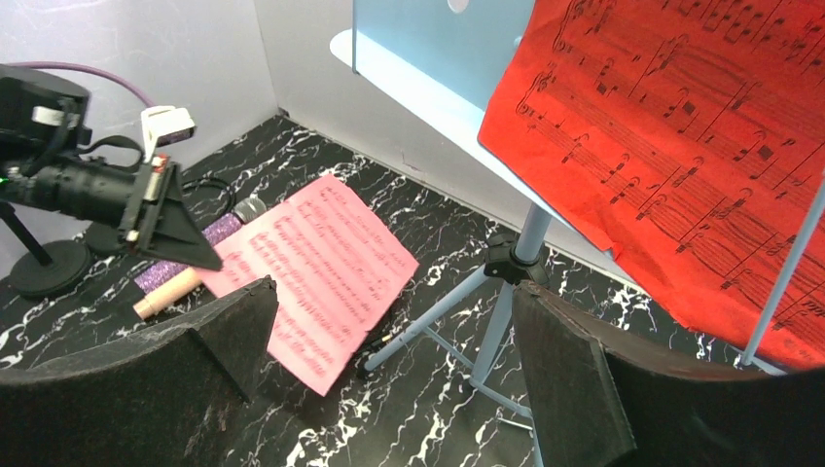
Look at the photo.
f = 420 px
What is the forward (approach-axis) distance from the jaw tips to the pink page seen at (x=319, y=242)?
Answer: 25.6 cm.
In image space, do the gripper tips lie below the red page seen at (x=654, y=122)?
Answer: Yep.
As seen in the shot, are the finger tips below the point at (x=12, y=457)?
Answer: Nope.
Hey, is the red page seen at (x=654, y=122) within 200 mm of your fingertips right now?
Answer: Yep.
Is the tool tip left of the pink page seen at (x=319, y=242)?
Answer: Nope.
